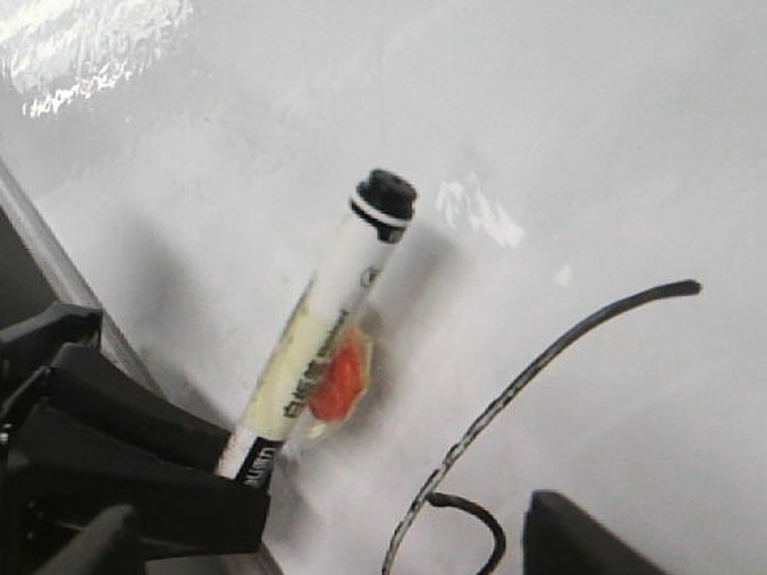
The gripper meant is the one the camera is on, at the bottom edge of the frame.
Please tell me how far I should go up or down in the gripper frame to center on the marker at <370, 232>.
up: 1.1 in
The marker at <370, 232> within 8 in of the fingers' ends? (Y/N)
Y
